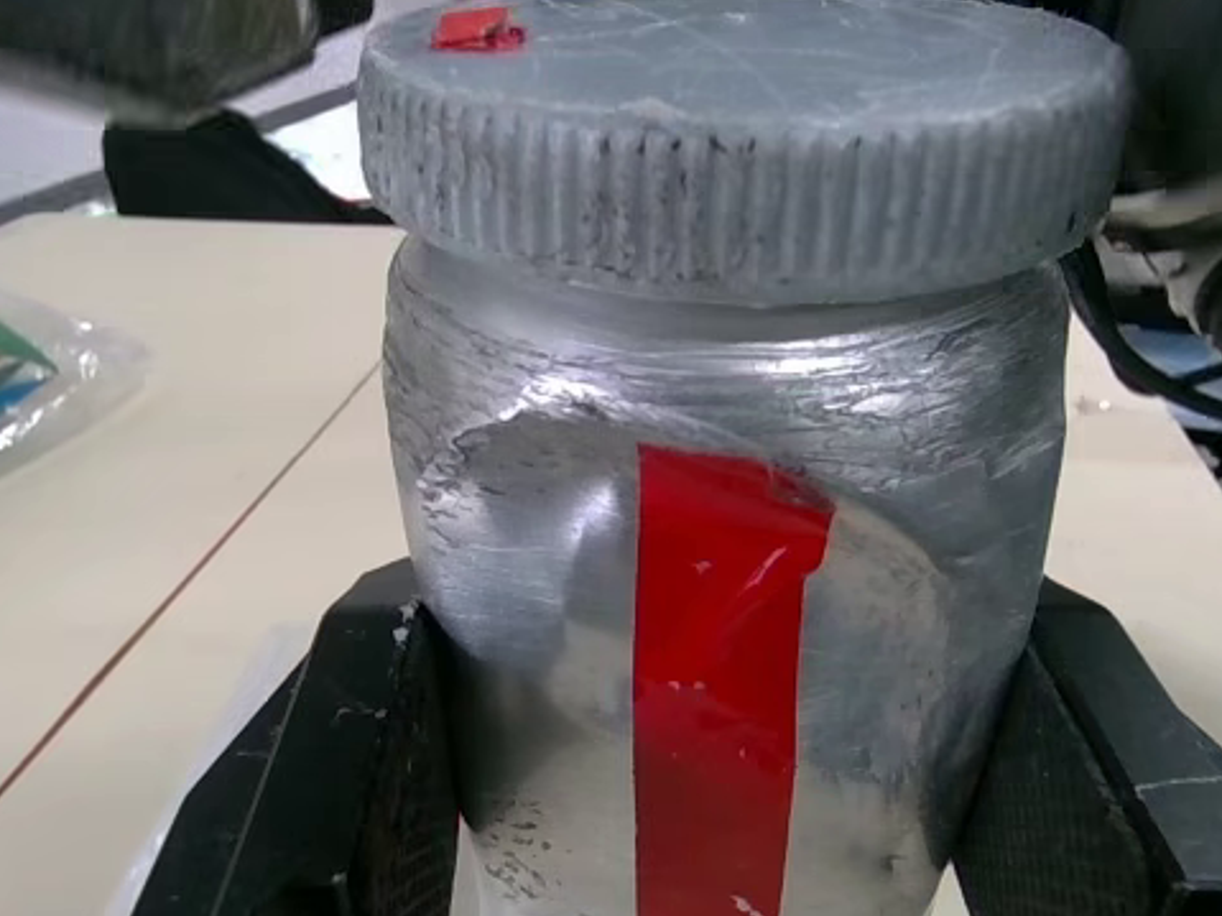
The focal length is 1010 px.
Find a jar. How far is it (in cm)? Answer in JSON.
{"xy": [720, 651], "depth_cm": 6.5}
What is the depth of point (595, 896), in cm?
8.0
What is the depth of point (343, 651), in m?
0.074
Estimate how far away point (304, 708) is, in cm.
7.0
